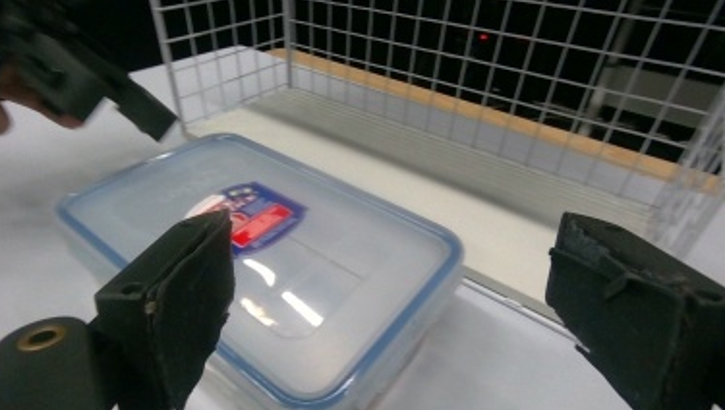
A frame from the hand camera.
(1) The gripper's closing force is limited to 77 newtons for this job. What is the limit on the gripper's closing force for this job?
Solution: 77 newtons
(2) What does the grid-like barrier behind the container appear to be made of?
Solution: It appears to be made of metal wire.
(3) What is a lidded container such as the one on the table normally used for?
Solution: Storing food
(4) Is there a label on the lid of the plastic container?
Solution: Yes, there is a label on the lid.
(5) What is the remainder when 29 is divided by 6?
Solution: The remainder is 5.
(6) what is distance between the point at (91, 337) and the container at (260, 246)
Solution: 136 millimeters
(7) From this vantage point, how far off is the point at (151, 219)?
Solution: 208 millimeters
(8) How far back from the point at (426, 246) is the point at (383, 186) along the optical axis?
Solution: 140 millimeters
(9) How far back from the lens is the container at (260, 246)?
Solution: 196 millimeters
